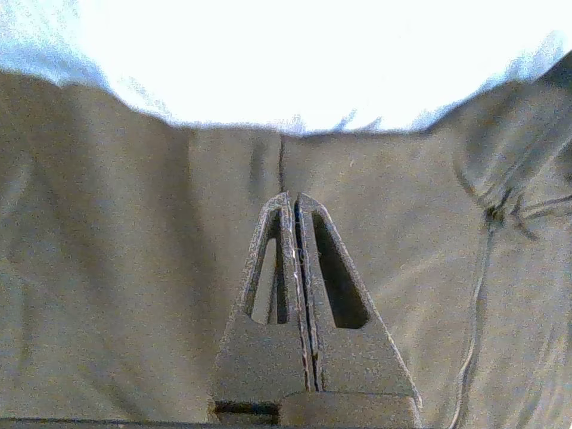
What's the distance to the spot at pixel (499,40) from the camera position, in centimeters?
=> The spot at pixel (499,40) sits about 39.2 cm away.
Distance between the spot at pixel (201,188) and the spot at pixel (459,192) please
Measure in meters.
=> Straight line: 0.250 m.
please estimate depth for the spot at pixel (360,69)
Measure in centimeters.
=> About 30.8 cm.
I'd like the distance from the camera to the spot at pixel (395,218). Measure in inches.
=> That's 13.1 in.
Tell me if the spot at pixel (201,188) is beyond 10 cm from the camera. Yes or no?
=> Yes
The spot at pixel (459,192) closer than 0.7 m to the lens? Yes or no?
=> Yes
